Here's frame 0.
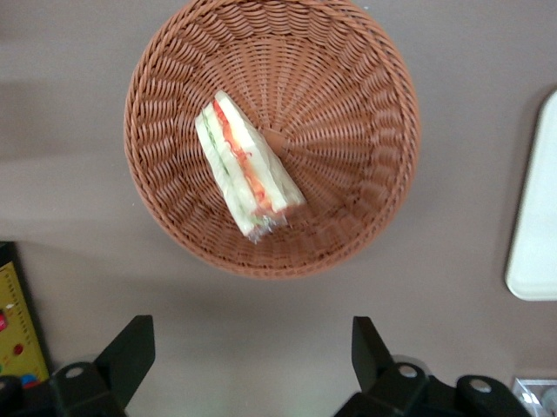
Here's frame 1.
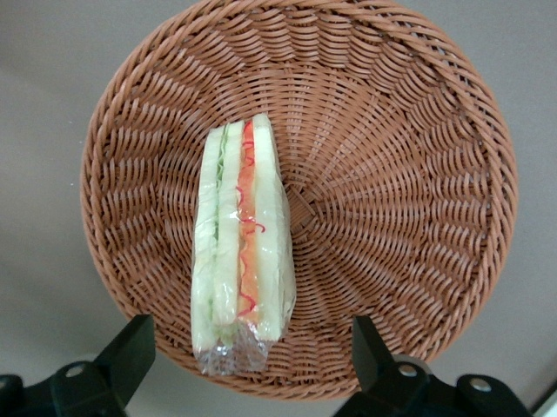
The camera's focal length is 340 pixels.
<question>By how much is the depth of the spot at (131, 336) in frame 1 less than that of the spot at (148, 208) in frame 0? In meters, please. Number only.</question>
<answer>0.236</answer>
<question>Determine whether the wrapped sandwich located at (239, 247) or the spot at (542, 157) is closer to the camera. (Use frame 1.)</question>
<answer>wrapped sandwich located at (239, 247)</answer>
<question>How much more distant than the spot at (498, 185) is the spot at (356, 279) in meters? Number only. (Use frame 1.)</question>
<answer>0.074</answer>
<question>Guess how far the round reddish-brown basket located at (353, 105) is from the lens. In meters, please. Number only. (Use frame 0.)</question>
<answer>0.354</answer>
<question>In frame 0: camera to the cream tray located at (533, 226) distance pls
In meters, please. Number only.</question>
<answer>0.407</answer>
